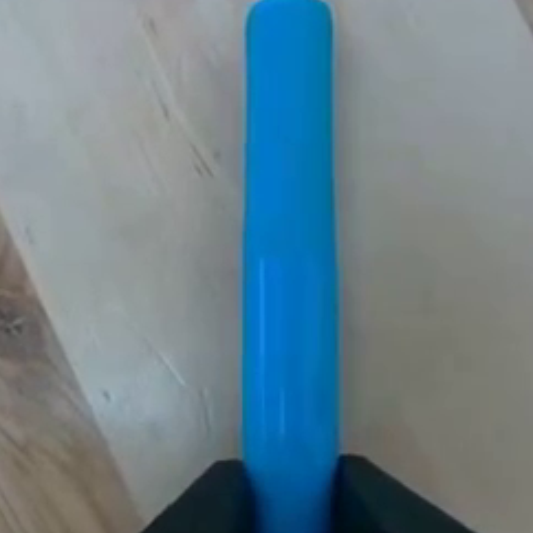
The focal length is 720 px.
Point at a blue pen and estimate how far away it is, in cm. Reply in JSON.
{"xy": [289, 254], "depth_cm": 9.9}
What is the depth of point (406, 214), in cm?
11.1
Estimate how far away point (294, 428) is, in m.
0.098
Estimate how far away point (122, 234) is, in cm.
11.6
